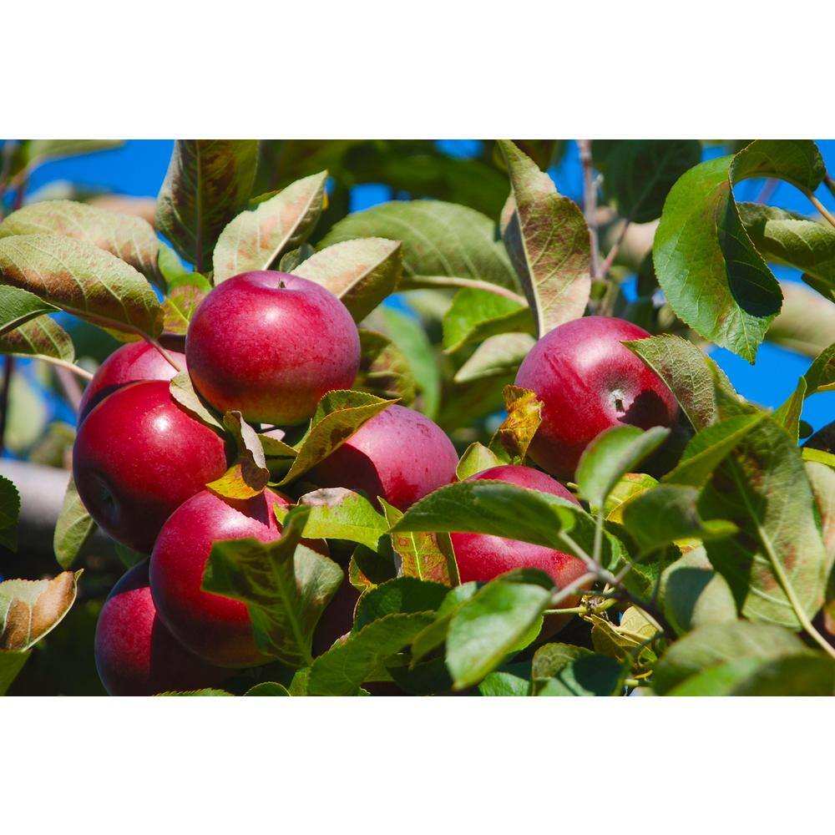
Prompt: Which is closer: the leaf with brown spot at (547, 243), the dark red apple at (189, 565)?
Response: the dark red apple

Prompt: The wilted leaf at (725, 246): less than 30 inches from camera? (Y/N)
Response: Y

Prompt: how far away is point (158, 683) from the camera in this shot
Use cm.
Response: 63.0 centimeters

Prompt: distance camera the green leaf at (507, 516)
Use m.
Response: 0.498 meters

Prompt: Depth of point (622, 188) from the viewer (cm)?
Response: 86.3 centimeters

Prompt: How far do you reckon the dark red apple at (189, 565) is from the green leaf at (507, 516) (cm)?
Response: 15.6 centimeters

